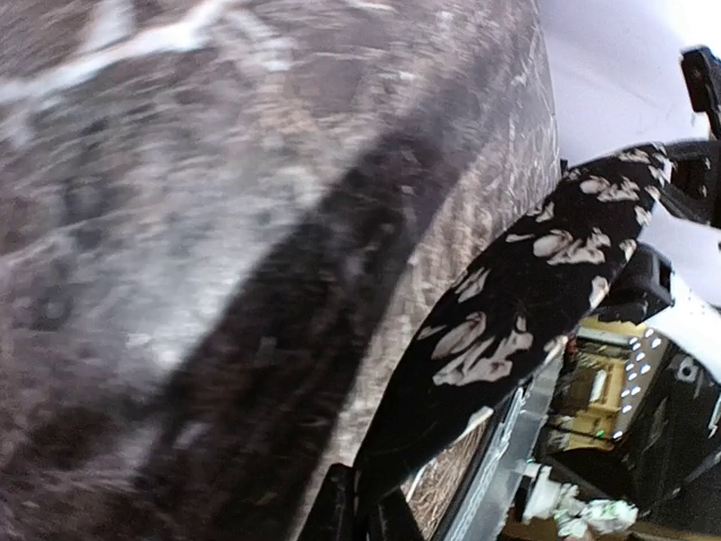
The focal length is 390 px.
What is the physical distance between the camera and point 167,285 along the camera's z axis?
73mm

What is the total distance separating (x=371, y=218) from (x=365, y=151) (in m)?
0.022

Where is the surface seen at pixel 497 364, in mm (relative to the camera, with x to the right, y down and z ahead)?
(35, 24, 94)

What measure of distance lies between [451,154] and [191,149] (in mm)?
129

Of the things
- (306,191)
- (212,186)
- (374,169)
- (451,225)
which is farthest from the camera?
(451,225)

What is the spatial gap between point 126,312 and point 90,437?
0.090 ft

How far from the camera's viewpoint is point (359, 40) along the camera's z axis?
0.109 metres

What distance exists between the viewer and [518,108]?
0.859ft

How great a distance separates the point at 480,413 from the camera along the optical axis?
0.084 metres

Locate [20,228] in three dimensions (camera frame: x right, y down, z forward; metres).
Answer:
(-0.057, -0.007, 0.047)

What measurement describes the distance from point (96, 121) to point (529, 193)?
0.322 m

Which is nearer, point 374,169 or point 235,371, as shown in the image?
point 235,371

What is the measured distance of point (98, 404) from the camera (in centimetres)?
6.2

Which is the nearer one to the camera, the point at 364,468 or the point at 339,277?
the point at 364,468

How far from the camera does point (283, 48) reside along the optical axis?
87mm

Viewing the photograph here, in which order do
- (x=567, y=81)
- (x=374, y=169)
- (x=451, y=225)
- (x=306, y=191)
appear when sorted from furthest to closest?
(x=567, y=81) → (x=451, y=225) → (x=374, y=169) → (x=306, y=191)

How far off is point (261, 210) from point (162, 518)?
8.2 centimetres

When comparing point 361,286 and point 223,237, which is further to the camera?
point 361,286

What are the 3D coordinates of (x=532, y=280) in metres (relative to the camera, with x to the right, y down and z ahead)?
(0.053, 0.003, 0.112)

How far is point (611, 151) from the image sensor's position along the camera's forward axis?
48.7 centimetres

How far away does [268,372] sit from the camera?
0.100 metres

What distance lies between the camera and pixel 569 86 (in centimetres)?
45.7

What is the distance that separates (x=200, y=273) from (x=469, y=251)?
0.157 meters
